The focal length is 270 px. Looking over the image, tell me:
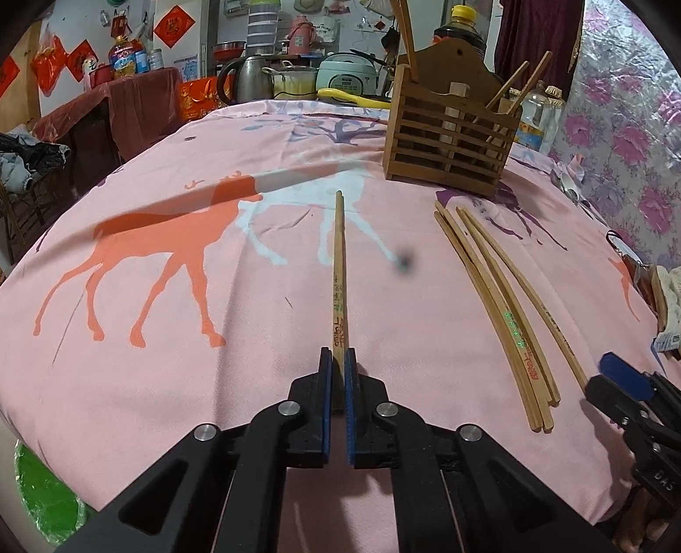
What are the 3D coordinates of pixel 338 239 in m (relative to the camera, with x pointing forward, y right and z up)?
(0.195, -0.002, 0.027)

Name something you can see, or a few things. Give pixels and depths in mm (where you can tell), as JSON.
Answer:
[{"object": "wooden slatted utensil holder", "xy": [449, 142], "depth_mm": 259}, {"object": "pink cloth", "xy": [162, 341], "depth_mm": 119}, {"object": "knitted cloth", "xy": [670, 297]}]

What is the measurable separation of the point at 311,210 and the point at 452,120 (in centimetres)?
18.6

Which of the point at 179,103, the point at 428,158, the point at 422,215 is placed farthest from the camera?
the point at 179,103

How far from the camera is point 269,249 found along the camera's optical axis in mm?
180

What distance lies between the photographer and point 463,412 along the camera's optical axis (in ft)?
0.362

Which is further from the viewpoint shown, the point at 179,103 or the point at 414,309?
the point at 179,103

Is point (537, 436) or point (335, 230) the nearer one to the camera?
point (537, 436)

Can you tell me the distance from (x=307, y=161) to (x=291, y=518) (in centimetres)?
32.1

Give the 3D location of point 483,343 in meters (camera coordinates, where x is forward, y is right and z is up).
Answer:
(0.142, 0.085, -0.039)

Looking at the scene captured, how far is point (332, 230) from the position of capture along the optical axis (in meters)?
0.204

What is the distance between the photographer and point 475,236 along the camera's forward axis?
224mm

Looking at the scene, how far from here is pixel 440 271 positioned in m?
0.184

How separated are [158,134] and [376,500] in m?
2.139

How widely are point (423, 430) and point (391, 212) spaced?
198 mm

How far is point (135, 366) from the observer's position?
105mm

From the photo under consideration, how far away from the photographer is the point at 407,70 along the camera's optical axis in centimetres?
20.8

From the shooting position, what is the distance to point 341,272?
172mm
